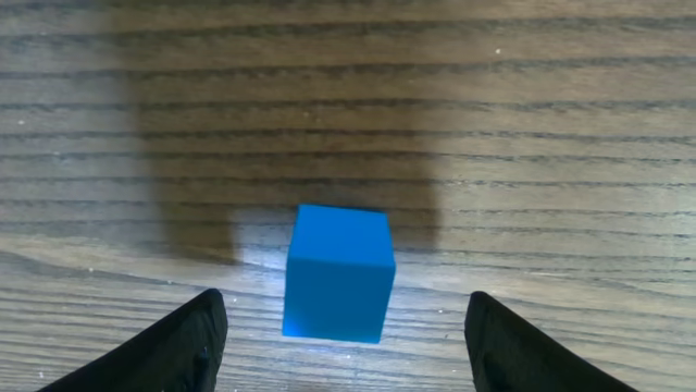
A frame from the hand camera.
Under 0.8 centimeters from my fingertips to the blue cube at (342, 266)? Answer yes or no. no
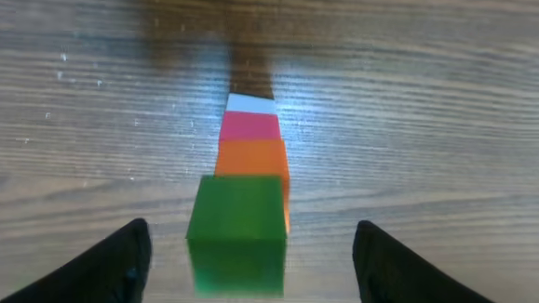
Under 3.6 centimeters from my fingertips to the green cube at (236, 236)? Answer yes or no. yes
